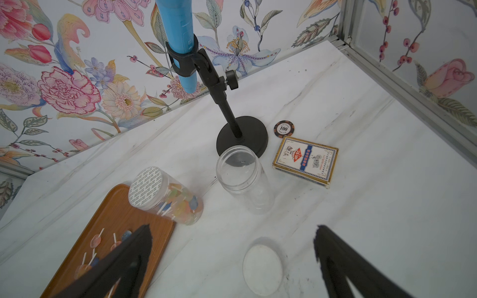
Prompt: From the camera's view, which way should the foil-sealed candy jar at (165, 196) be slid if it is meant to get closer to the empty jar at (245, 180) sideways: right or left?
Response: right

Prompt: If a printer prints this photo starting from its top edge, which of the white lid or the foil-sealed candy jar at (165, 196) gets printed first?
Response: the foil-sealed candy jar

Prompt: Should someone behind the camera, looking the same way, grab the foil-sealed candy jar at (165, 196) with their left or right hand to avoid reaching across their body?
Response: left

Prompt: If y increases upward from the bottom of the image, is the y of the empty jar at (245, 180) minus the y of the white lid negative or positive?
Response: positive

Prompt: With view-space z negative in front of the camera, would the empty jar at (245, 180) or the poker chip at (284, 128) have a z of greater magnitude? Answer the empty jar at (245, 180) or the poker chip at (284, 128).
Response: the poker chip

